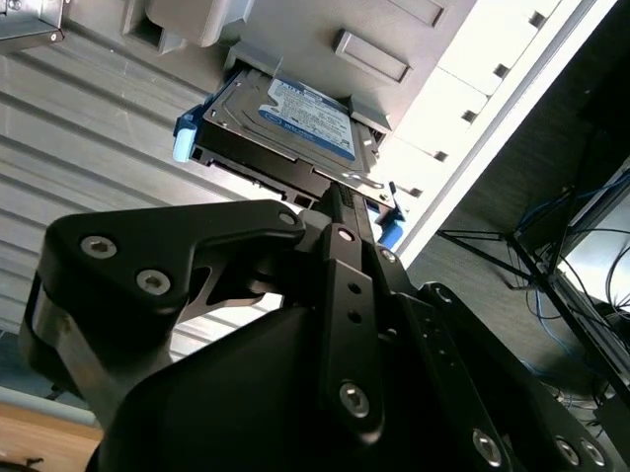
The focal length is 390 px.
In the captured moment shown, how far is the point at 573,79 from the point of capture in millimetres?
1033

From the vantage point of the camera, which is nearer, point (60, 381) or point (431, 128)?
point (60, 381)

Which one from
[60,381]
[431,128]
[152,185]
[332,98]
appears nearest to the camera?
[60,381]

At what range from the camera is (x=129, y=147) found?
339mm

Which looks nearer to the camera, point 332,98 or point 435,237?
point 332,98

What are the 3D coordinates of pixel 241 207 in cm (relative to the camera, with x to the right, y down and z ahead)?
(-2.0, -0.8, 10.8)

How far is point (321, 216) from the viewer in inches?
5.42

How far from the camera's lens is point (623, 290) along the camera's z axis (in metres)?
1.29

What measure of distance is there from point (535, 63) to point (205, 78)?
25.6 cm

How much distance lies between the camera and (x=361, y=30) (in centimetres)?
27.8

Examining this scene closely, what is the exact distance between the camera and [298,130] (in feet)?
0.68

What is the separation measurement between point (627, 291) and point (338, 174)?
1520mm

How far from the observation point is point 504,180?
119.0 cm

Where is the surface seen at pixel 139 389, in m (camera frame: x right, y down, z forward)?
(-0.027, 0.023, 0.059)

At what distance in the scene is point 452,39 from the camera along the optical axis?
28.4 cm

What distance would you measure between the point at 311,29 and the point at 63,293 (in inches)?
10.48

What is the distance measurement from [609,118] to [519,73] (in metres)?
0.96

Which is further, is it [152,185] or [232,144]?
[152,185]

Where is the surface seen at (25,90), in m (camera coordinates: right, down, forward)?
(-0.236, -0.118, 0.313)

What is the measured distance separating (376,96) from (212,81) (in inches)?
5.08

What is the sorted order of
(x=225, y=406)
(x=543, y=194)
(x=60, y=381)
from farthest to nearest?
(x=543, y=194), (x=60, y=381), (x=225, y=406)

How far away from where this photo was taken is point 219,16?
0.16 meters

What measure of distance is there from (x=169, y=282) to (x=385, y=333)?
2.12 inches
